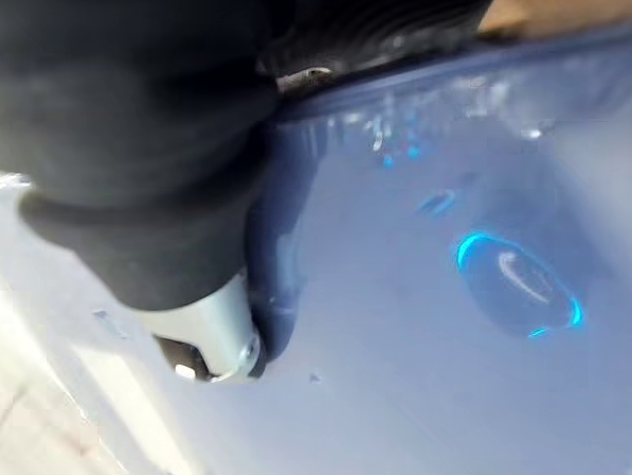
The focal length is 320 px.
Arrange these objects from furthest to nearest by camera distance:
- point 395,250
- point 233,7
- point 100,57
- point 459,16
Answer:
1. point 395,250
2. point 459,16
3. point 100,57
4. point 233,7

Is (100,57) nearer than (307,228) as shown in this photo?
Yes

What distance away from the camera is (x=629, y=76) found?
0.455ft

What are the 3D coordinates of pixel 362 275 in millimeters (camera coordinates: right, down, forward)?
(25, 21, 176)

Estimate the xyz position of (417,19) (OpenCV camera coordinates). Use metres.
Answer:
(0.036, -0.078, 0.121)

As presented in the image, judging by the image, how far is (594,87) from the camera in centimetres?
14.4

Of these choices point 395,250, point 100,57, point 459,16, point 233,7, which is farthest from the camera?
point 395,250

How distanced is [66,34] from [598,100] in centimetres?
20.7

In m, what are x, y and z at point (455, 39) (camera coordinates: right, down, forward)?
(0.051, -0.072, 0.122)

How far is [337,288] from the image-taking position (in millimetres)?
196

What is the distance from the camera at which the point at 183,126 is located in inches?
3.87

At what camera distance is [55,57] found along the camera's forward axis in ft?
0.33

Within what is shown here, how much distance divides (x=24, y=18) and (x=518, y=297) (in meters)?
0.22

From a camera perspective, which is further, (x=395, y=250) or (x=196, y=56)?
(x=395, y=250)

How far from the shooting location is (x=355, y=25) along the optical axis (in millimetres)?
120

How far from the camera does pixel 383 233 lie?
15.3 centimetres

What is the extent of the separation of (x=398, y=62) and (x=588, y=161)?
0.11 meters

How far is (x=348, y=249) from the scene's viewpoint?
6.69 inches

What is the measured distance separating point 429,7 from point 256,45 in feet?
0.20

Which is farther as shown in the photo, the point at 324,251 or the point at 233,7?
the point at 324,251

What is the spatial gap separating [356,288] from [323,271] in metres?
0.02

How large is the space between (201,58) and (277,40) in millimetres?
22

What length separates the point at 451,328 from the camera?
0.606 ft
